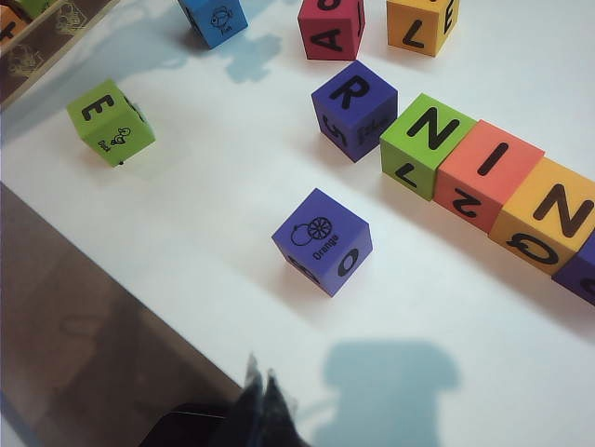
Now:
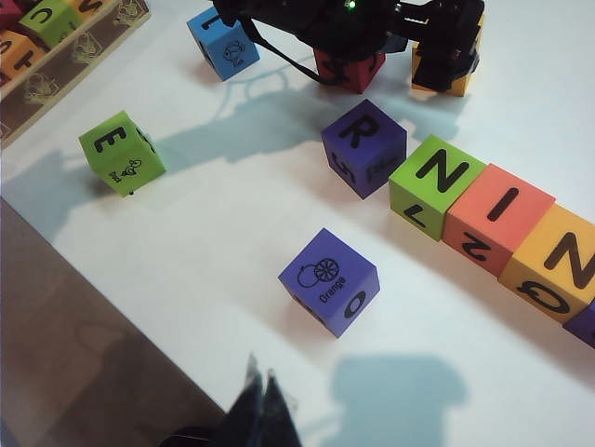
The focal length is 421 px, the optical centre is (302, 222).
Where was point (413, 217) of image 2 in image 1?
[404, 177]
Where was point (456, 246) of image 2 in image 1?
[446, 204]
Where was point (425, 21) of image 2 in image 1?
moved
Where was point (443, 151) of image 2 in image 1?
[434, 109]
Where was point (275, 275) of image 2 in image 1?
[269, 235]
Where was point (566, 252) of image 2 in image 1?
[555, 203]
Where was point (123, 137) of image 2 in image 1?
[110, 105]
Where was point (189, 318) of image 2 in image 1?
[183, 284]
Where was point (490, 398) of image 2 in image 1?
[481, 348]
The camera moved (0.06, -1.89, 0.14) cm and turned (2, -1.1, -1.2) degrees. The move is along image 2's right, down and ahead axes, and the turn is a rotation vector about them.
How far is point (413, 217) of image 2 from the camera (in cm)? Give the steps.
Same point in image 1: (404, 177)
Lens distortion: small
Without the rotation = (404, 177) rotated by (-2, 1.1, 1.2) degrees = (413, 194)
Shift in y = 194 - 217 = -23 px
Pixels from centre = 194 - 222 = -28 px
Depth = (focal length × move down - pixels from centre × move ahead) / shift = (421 × (-1.89) - (-28) × 0.14) / (-23) = (-795.69 - (-3.92)) / (-23) = -791.77 / (-23) = 34.4 cm
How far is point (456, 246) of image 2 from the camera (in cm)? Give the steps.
Same point in image 1: (446, 204)
Lens distortion: small
Without the rotation = (446, 204) rotated by (-2, 1.1, 1.2) degrees = (455, 222)
Shift in y = 222 - 246 = -24 px
Pixels from centre = 222 - 222 = 0 px
Depth = (focal length × move down - pixels from centre × move ahead) / shift = (421 × (-1.89) - 0 × 0.14) / (-24) = (-795.69 - 0) / (-24) = -795.69 / (-24) = 33.2 cm
